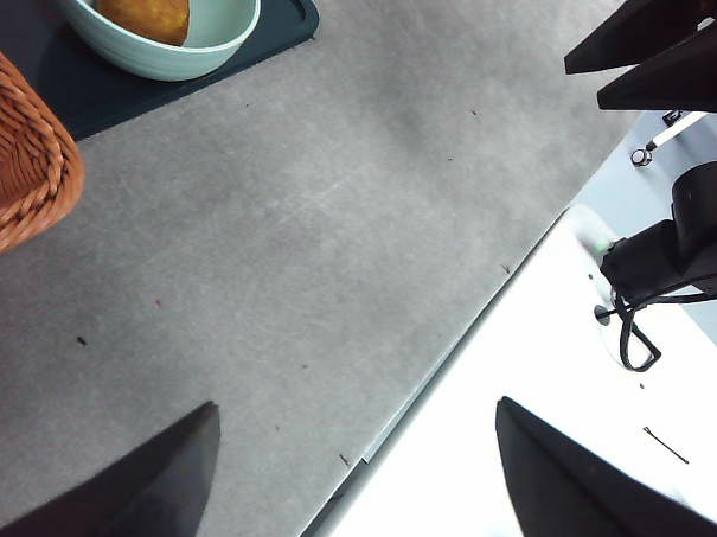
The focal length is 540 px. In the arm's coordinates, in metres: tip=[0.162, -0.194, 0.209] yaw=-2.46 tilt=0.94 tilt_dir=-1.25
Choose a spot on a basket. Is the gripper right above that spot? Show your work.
Basket: at (27, 168)
Spot straight below the gripper: (203, 506)
Offset right in the image ~ -0.107 m
Offset up in the image ~ 0.132 m
Image right, in the arm's axes = (cos(yaw), sin(yaw)) = (cos(-2.46), sin(-2.46)) = (-0.777, -0.630)
Image up, in the arm's axes = (-sin(yaw), cos(yaw)) = (0.630, -0.777)
Move = offset right * image right + offset up * image up = -0.107 * (-0.777, -0.630) + 0.132 * (0.630, -0.777) = (0.166, -0.035) m
Target = tip + move = (0.162, -0.194) + (0.166, -0.035) = (0.328, -0.229) m
Length of the move = sqrt(0.166**2 + (-0.035)**2) = 0.170 m
Lined up (within 0.02 m)? 0.170 >= 0.02, so no
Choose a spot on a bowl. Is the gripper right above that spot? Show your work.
Bowl: at (223, 24)
Spot straight below the gripper: (203, 506)
Offset right in the image ~ -0.034 m, after correcting for the viewing angle (in raw pixels, the point is right of the landing spot)
Offset up in the image ~ 0.294 m
Image right, in the arm's axes = (cos(yaw), sin(yaw)) = (cos(-2.46), sin(-2.46)) = (-0.777, -0.630)
Image up, in the arm's axes = (-sin(yaw), cos(yaw)) = (0.630, -0.777)
Move = offset right * image right + offset up * image up = -0.034 * (-0.777, -0.630) + 0.294 * (0.630, -0.777) = (0.212, -0.207) m
Target = tip + move = (0.162, -0.194) + (0.212, -0.207) = (0.374, -0.401) m
Length of the move = sqrt(0.212**2 + (-0.207)**2) = 0.296 m
Lined up (within 0.02 m)? 0.296 >= 0.02, so no
